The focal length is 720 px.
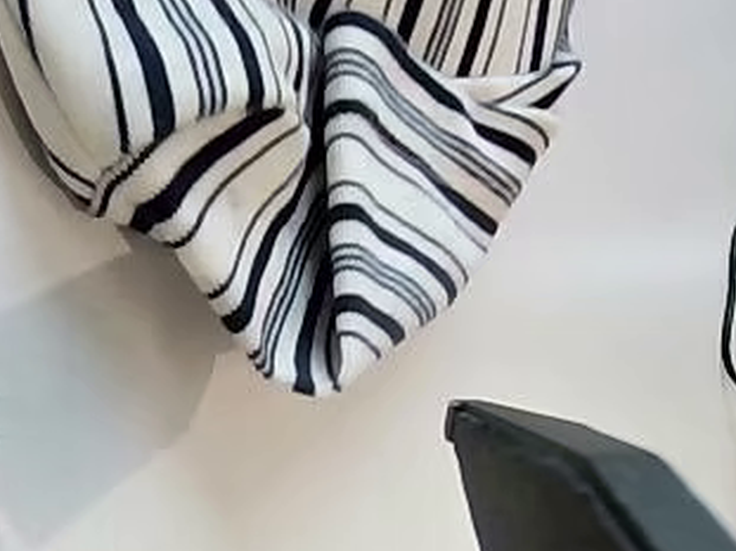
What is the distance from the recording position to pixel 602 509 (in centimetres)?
6.8

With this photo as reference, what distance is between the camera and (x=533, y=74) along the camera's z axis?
0.732ft

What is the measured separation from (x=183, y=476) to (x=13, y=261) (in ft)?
0.169

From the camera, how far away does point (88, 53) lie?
0.108m

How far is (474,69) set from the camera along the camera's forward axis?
20.0 centimetres

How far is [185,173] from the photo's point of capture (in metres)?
0.118

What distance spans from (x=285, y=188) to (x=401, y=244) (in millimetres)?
28

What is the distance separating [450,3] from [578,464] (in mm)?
144

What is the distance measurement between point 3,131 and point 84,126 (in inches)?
0.49

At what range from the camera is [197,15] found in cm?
12.2

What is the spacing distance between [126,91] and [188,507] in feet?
0.247

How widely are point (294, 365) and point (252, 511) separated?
0.035 meters

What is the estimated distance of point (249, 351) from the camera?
13.1cm

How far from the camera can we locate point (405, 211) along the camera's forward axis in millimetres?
155

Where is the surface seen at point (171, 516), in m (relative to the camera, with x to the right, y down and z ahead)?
(-0.036, 0.045, 0.127)

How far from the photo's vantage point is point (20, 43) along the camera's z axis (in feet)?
0.349

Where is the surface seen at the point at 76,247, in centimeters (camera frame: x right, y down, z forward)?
(-4.8, -0.5, 11.5)

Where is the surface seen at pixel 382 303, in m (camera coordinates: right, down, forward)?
(0.003, 0.006, 0.142)
